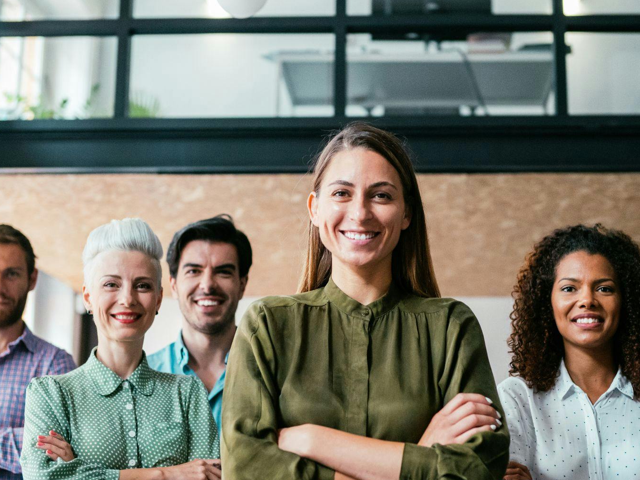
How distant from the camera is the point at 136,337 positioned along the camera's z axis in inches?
89.1

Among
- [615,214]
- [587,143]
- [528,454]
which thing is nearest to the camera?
[528,454]

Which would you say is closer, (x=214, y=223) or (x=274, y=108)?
(x=214, y=223)

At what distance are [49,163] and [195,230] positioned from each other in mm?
1681

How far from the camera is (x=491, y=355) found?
4.79 meters

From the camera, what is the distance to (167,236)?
20.7 feet

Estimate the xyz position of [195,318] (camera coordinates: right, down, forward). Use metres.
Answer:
(-0.38, 0.24, 2.82)

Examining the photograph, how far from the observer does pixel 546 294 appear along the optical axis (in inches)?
93.1

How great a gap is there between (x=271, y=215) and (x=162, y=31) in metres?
1.55

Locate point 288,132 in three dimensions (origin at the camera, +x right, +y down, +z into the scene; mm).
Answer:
(-145, -501, 4210)

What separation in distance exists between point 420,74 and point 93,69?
1746mm

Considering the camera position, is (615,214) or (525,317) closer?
(525,317)

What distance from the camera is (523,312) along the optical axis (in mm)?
2377

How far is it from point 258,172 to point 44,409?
2217mm

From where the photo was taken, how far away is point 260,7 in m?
3.43

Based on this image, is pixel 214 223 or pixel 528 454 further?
pixel 214 223

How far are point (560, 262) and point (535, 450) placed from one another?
1.63 feet

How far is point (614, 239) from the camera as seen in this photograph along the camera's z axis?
7.66ft

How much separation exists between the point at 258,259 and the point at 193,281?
12.5 feet

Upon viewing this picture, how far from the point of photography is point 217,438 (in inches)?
87.6

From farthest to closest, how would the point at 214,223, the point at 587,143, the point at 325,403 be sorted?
1. the point at 587,143
2. the point at 214,223
3. the point at 325,403

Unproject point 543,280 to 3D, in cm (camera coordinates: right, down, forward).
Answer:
(59, 11, 236)

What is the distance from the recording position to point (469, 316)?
1.67 metres
